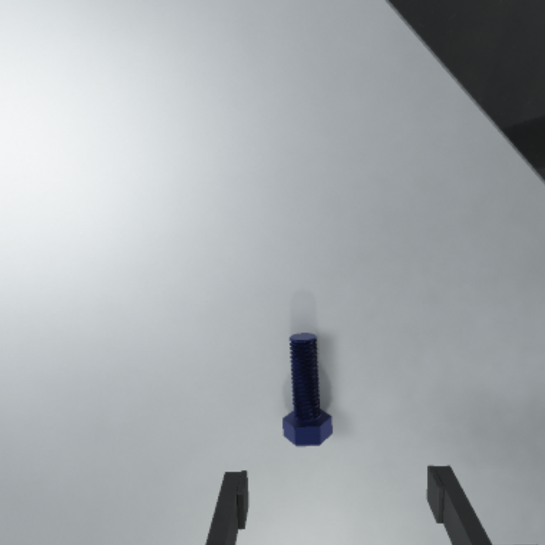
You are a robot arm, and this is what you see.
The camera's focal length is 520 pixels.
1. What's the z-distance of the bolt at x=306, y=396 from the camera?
28.7 centimeters from the camera.
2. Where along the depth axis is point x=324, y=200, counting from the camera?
Around 28.9 centimeters.
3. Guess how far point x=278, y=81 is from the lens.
28.1 centimeters from the camera.
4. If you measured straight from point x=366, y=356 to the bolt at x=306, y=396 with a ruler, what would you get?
Estimated: 4.4 centimeters.
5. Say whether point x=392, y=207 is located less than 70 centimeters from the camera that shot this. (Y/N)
Y
